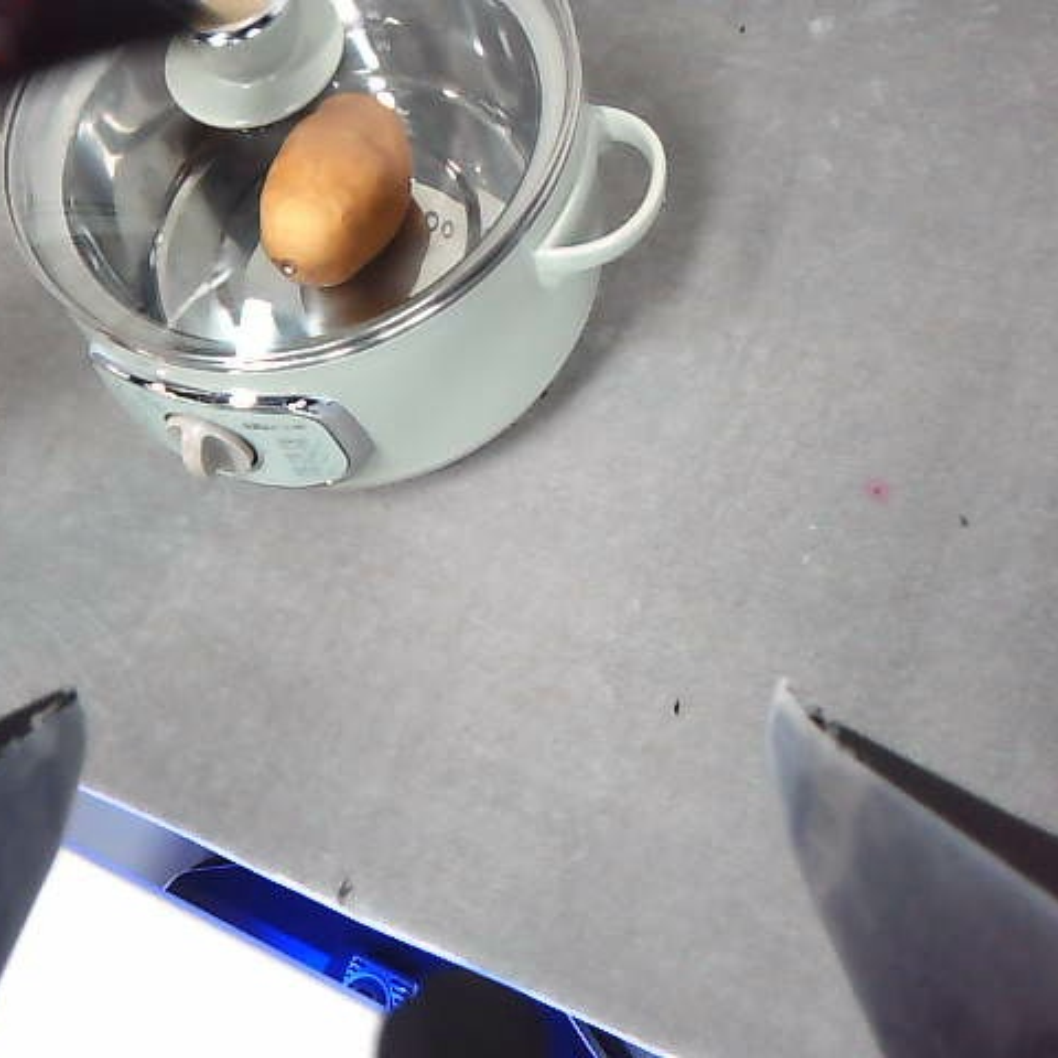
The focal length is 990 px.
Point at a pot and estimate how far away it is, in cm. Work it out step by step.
Pixel: (461, 362)
Endpoints: (18, 244), (638, 244)
Apparent span = 638 - 18 = 620 px
Physical span ≈ 25.2 cm
Distance from the camera = focal length · physical span / apparent span = 990 · 25.2 / 620 = 40.2 cm
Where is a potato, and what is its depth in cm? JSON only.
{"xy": [336, 190], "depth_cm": 42.3}
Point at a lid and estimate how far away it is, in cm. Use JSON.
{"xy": [461, 91], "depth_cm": 47.5}
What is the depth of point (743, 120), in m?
0.527
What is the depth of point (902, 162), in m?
0.501
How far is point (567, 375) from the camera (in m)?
0.495
